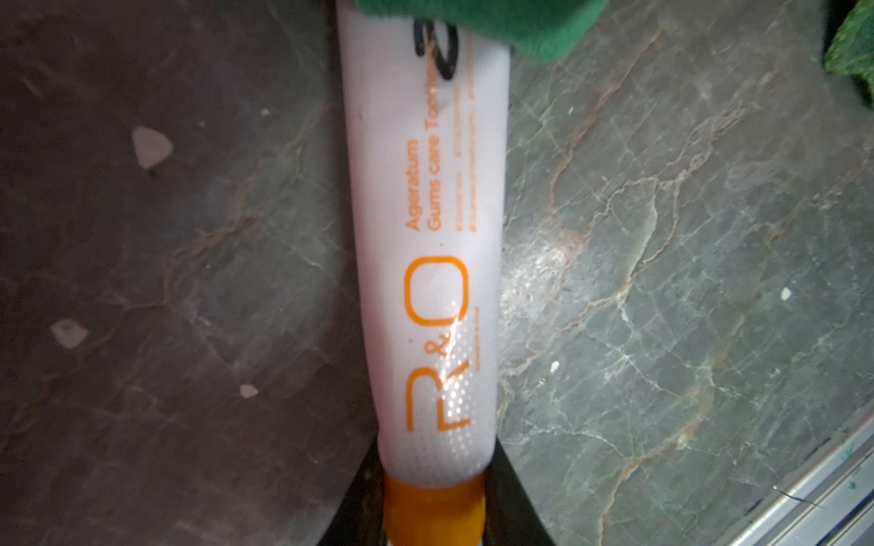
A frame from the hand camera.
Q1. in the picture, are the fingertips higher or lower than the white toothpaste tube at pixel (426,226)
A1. lower

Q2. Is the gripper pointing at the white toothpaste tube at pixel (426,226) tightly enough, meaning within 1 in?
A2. nope

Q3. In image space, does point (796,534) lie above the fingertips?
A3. nope

